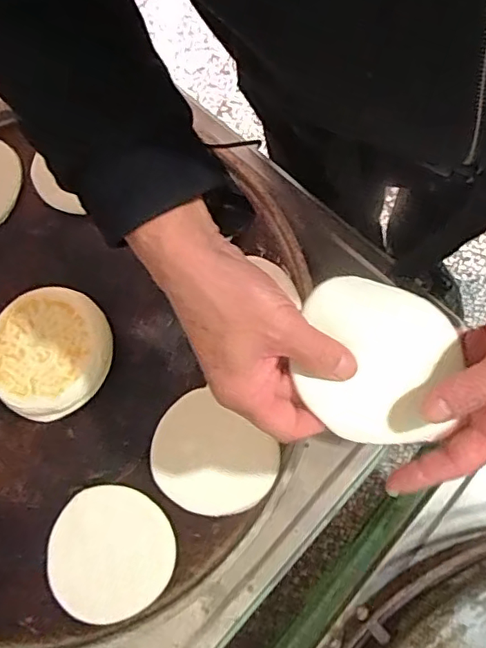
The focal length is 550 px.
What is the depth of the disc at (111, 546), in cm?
51.2
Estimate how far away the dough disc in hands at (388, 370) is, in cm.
36.0
